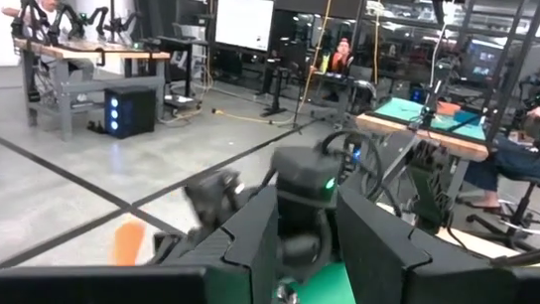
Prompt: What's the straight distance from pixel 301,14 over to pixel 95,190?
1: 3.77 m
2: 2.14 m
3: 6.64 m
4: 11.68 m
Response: 1

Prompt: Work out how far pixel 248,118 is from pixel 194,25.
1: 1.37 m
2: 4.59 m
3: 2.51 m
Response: 1

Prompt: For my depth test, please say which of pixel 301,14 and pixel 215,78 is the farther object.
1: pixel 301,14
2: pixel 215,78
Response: 2

